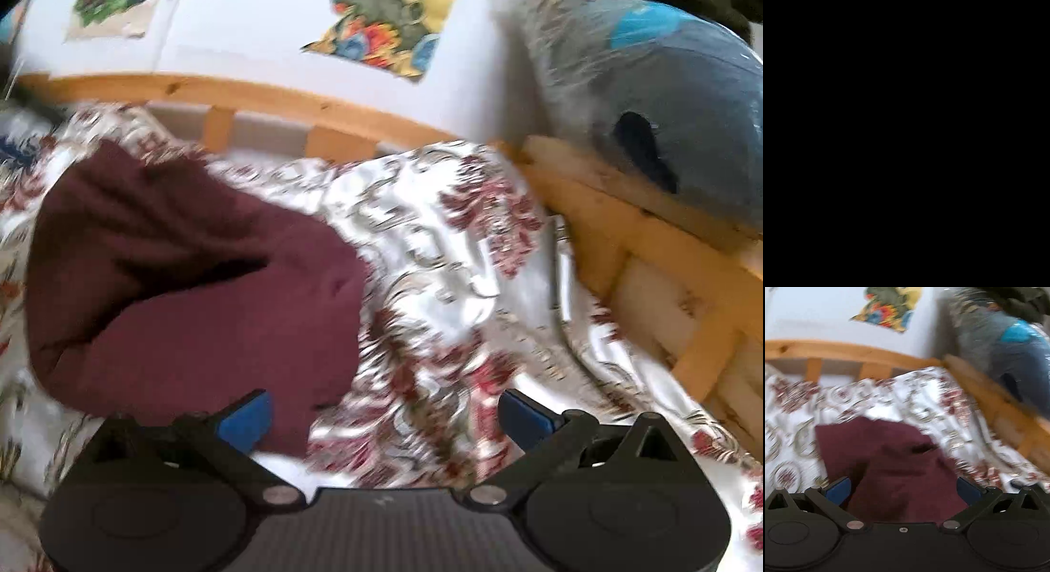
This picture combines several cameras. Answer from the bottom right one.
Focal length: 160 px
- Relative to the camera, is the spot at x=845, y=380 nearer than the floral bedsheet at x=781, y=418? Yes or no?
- no
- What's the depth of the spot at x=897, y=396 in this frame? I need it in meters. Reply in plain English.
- The spot at x=897, y=396 has a depth from the camera of 0.504m.
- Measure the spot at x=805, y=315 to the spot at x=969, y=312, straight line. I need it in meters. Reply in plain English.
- The actual distance between the spot at x=805, y=315 and the spot at x=969, y=312 is close to 0.572m.
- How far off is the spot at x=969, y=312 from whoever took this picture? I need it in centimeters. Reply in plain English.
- The distance from the camera to the spot at x=969, y=312 is 47.2cm.
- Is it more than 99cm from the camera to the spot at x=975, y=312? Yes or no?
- no
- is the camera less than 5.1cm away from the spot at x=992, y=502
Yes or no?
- no
